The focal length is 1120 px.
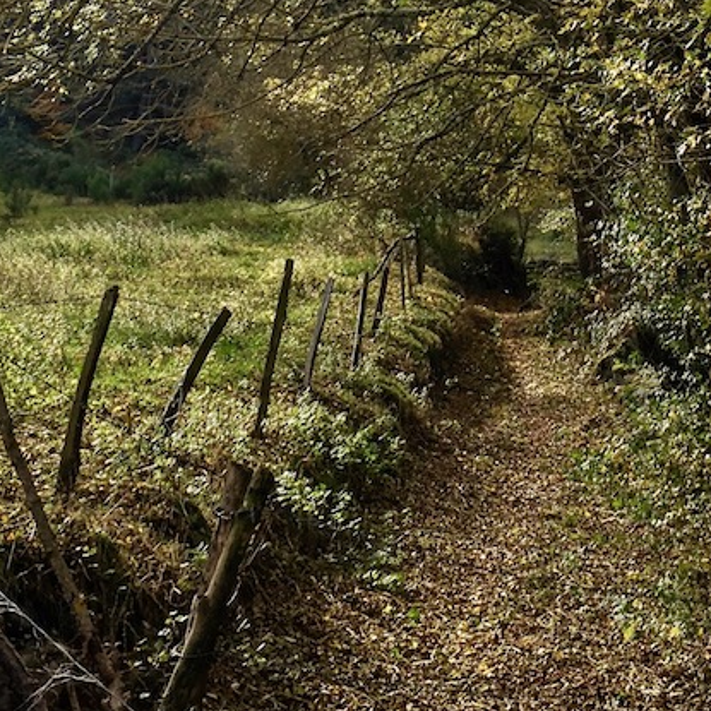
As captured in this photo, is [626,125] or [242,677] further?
[626,125]

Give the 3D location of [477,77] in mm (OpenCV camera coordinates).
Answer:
(1484, -3386, 13394)

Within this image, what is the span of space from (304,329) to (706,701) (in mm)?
7957

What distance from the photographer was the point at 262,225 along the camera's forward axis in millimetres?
29418

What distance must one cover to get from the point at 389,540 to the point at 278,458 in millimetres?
1259

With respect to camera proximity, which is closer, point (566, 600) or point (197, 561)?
point (197, 561)

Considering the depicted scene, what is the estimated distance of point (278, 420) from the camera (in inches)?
371

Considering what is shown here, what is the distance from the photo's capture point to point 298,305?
16017 mm

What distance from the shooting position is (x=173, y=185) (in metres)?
37.6

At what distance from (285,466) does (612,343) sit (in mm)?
5582

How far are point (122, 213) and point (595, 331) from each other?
1975cm

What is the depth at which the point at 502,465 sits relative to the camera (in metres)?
12.3

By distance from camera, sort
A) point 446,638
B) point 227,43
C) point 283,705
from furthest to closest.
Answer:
point 227,43, point 446,638, point 283,705

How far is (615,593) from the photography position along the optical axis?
8.36 metres

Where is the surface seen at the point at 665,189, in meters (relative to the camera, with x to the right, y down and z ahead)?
(2.57, -1.38, 9.07)

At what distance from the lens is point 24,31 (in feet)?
23.1

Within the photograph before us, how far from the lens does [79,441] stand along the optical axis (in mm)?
6325

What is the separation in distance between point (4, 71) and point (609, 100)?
15.9 ft

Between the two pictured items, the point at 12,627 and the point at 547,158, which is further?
the point at 547,158

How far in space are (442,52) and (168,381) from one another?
619 cm

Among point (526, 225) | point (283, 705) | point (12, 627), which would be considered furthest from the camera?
point (526, 225)

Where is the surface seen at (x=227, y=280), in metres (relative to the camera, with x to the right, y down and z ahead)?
(-2.03, -1.22, 17.98)

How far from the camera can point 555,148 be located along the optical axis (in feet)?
49.6
